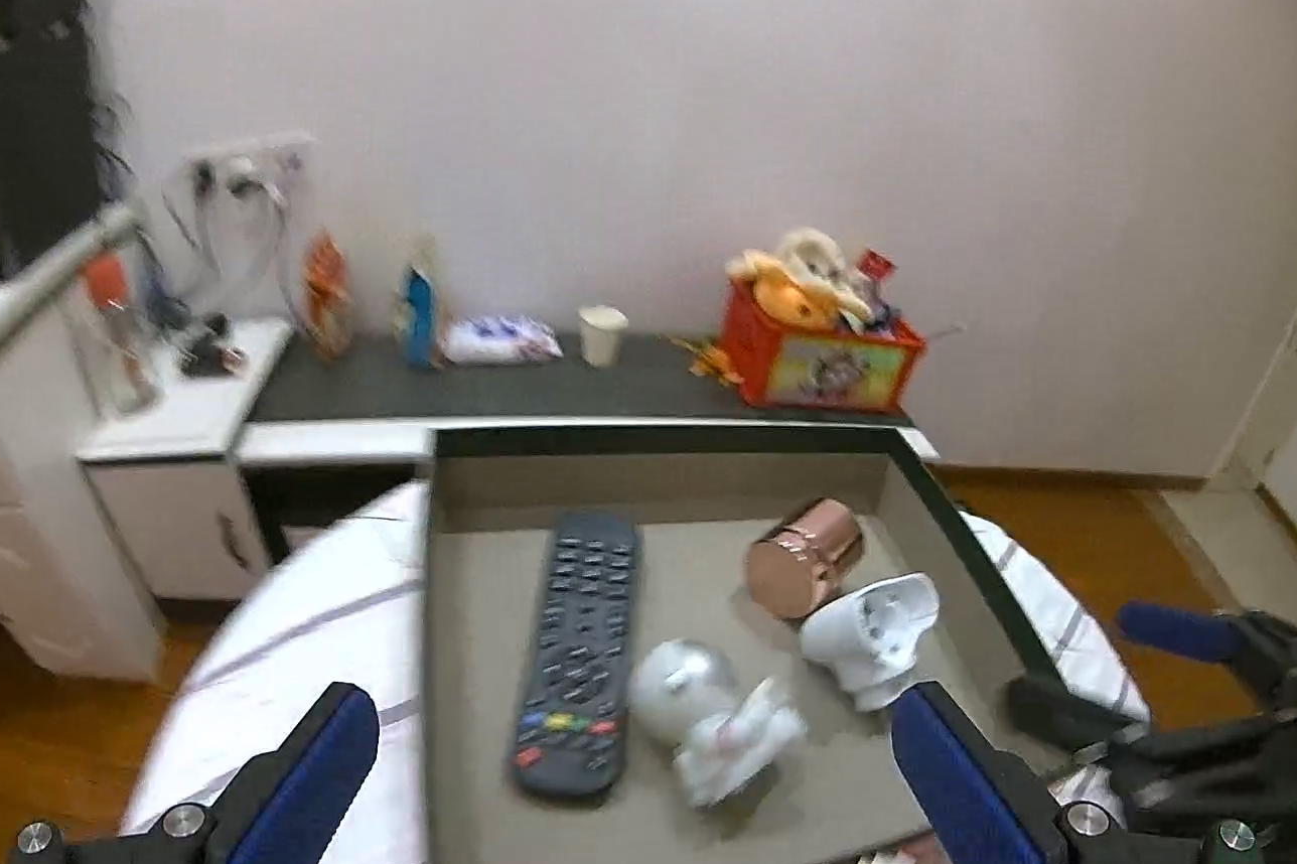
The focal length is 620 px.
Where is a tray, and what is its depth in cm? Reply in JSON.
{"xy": [513, 861], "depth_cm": 20.9}
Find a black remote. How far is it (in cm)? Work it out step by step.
Location: (574, 698)
Opposite edges: (532, 651), (629, 659)
Apparent size = √((629 − 532)² + (659 − 651)²) = 97 px
Real size ≈ 4.3 cm
Depth = focal length × real size / apparent size = 620 × 4.3 / 97 = 27.5 cm
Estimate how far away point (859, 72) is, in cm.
86.9
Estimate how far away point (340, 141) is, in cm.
82.5
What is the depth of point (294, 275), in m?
0.96
